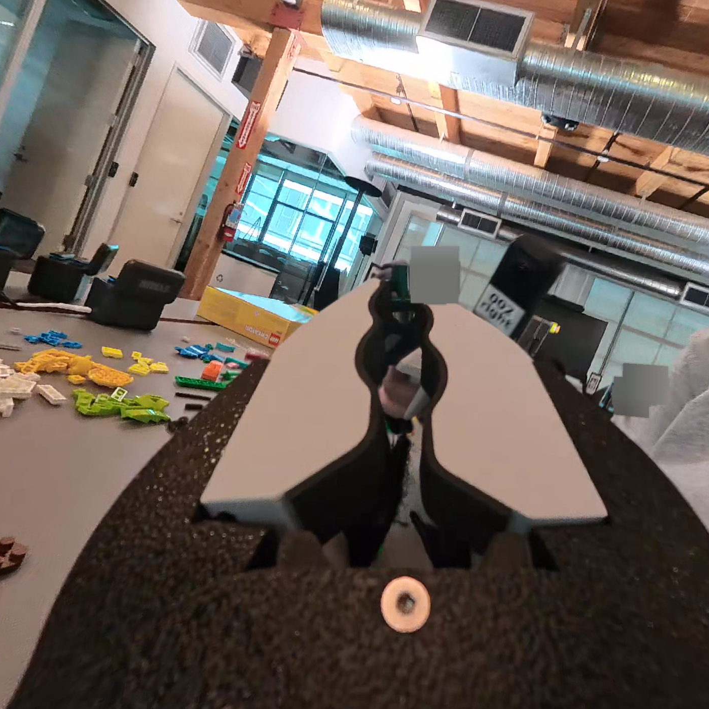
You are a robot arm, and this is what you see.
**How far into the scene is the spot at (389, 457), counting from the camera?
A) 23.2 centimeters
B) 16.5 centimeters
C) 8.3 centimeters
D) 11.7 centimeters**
A

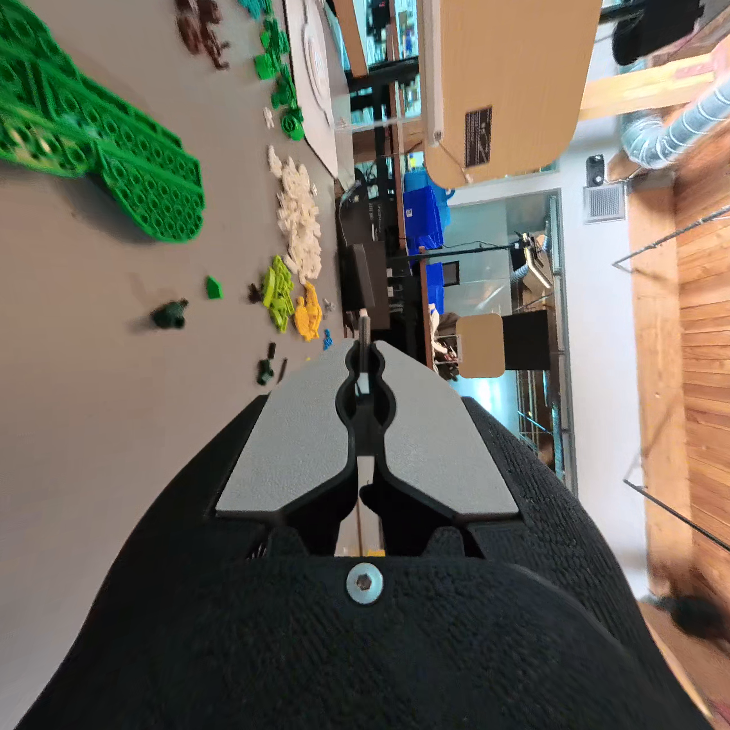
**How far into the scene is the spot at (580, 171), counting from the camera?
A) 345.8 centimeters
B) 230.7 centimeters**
A

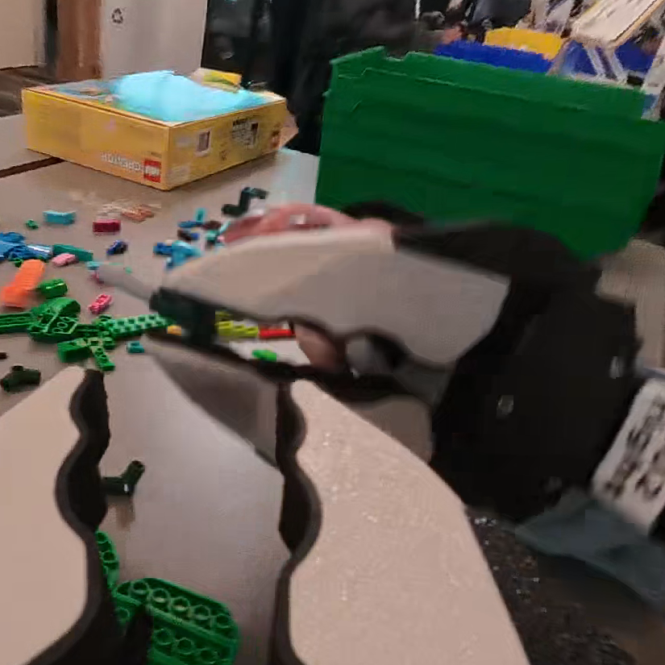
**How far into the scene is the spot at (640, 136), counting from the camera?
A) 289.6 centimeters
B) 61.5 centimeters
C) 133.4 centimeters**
B

